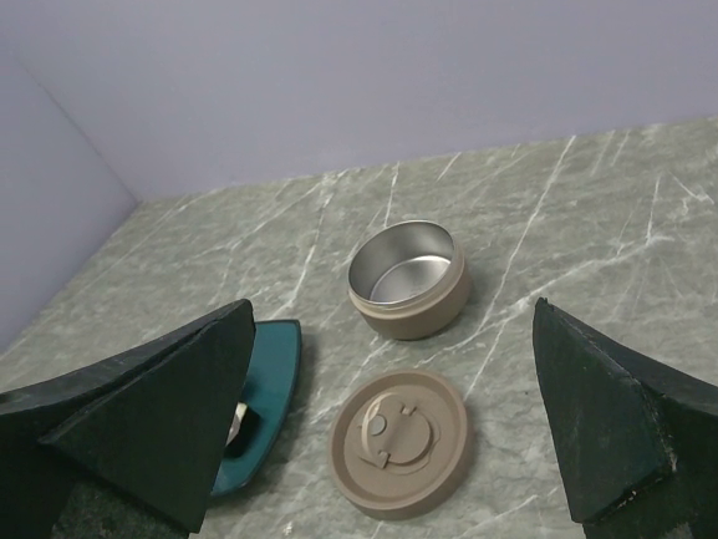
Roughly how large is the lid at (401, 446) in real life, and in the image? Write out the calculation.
Physical size ≈ 11.3 cm
Edges: (401, 371), (401, 518)
Apparent size = 518 - 371 = 147 px
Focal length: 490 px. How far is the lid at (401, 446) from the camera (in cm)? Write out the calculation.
Distance = focal length × physical size / apparent size = 490 × 11.3 / 147 = 37.7 cm
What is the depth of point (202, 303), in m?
0.619
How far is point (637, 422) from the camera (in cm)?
8.0
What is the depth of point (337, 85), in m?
0.659
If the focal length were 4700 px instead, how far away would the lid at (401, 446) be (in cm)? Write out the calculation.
Distance = focal length × physical size / apparent size = 4700 × 11.3 / 147 = 361.3 cm
